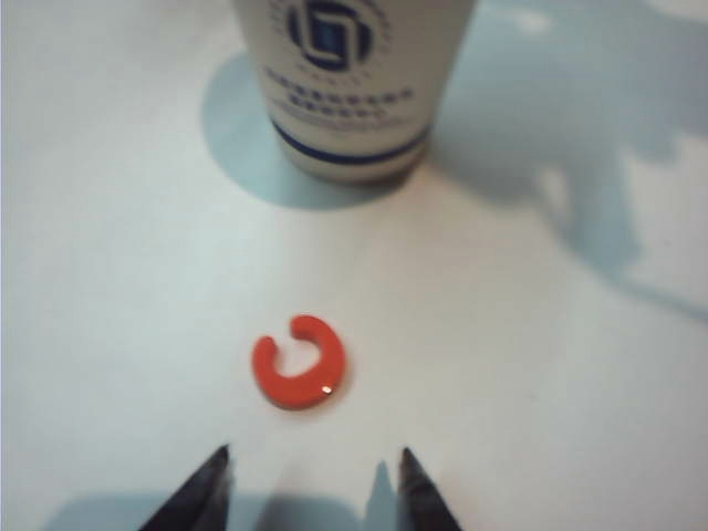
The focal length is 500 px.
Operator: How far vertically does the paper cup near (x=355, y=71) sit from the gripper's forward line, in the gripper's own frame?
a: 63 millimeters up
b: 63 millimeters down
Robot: a
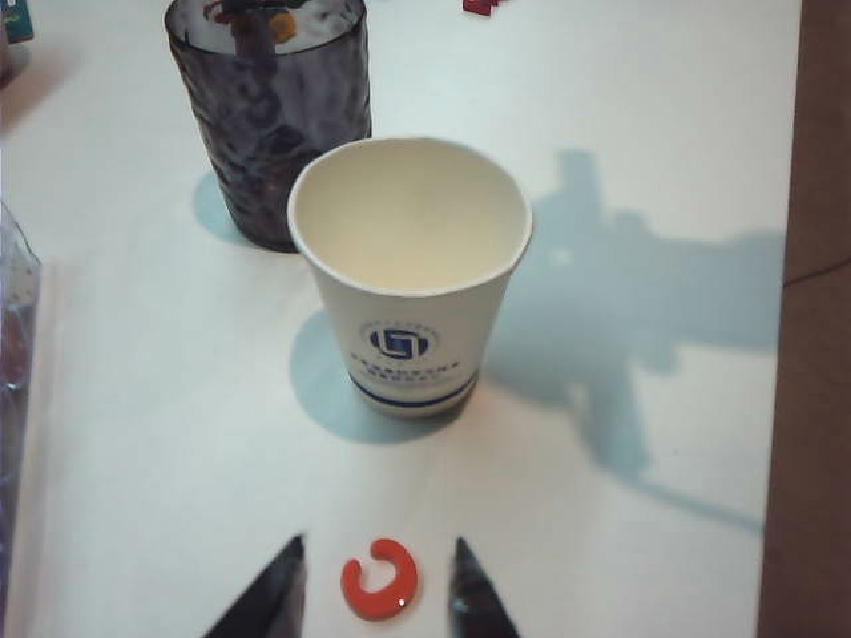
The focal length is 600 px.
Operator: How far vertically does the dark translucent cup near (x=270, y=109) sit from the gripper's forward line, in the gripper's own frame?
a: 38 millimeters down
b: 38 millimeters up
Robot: b
